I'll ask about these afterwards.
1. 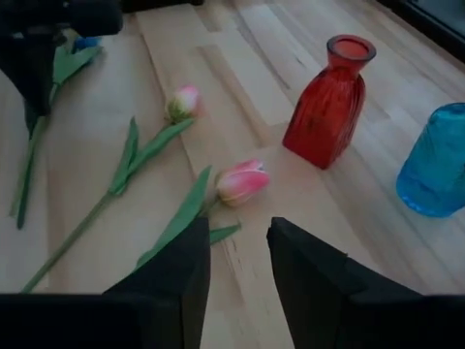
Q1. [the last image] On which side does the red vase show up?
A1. right

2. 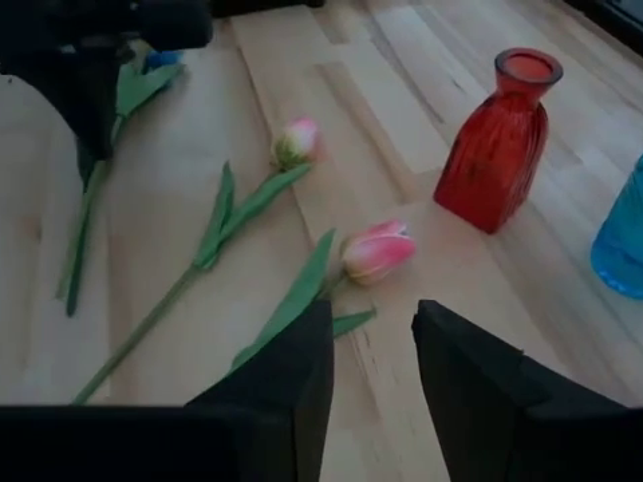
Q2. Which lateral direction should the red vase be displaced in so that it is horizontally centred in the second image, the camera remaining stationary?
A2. left

